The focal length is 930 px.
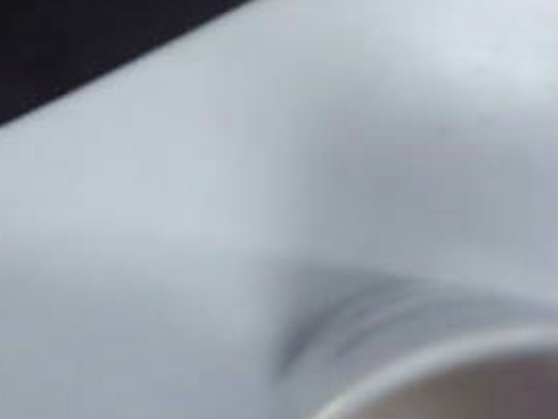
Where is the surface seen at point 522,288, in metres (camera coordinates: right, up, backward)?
(0.056, -0.018, -0.217)

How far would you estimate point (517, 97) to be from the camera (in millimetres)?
216

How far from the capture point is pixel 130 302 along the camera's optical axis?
0.221 m

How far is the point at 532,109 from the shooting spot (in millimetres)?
216

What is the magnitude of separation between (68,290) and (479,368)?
97 mm

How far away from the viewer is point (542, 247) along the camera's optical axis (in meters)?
0.217

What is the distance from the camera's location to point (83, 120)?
0.220 metres

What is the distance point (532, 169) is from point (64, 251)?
11.1cm

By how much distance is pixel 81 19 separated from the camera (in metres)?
0.218

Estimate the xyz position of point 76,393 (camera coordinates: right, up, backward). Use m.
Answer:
(-0.048, -0.044, -0.222)

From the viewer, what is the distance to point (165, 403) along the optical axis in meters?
0.221

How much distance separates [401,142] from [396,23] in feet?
0.091

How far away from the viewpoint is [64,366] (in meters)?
0.222

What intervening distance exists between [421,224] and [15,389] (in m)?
0.104

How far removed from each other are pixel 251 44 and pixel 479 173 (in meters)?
0.061

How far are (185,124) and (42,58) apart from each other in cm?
3.7

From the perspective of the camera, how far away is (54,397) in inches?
8.74

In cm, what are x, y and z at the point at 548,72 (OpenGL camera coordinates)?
(6.2, 3.1, -21.5)
